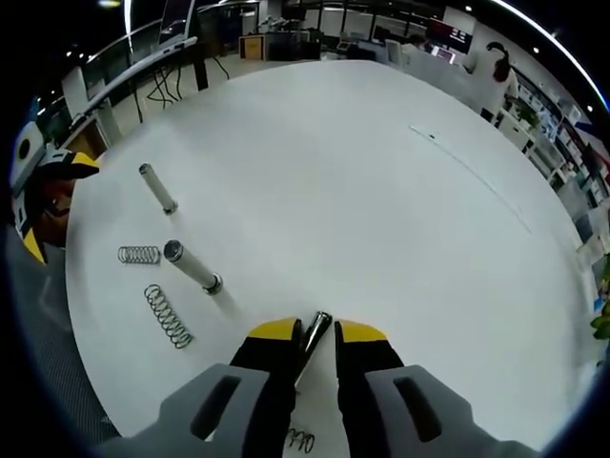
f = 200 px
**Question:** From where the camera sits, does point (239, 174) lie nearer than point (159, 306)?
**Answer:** nope

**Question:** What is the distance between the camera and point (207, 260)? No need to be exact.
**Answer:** ~14 cm

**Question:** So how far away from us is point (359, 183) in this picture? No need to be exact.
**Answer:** ~20 cm

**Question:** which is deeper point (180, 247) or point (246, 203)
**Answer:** point (246, 203)

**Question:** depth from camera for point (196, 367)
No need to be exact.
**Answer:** ~10 cm

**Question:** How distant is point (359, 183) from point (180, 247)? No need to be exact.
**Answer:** ~17 cm

